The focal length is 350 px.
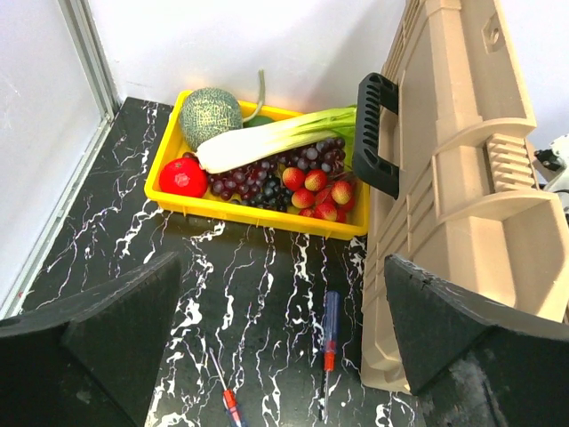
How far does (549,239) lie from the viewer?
0.543 feet

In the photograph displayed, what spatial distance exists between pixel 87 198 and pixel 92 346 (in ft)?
1.92

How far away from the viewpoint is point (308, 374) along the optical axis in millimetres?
507

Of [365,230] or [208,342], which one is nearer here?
[208,342]

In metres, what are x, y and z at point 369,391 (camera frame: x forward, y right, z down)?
(0.510, 0.124, 0.259)

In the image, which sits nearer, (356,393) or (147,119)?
(356,393)

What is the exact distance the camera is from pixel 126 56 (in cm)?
62.5

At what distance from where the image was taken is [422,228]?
0.23 meters

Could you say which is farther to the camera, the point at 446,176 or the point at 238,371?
the point at 238,371

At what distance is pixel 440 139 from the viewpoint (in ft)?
0.78

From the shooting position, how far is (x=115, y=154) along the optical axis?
0.64 meters

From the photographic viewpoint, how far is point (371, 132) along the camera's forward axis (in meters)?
0.33

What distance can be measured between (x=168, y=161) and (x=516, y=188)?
0.54 m

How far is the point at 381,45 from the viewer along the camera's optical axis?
1.825 ft

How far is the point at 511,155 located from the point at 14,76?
568mm

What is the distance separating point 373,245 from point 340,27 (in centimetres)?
36.8

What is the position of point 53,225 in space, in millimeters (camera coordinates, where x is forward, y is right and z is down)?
(551, -372, 14)

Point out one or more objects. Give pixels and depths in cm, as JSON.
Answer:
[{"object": "black handle", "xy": [374, 133], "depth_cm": 33.0}]
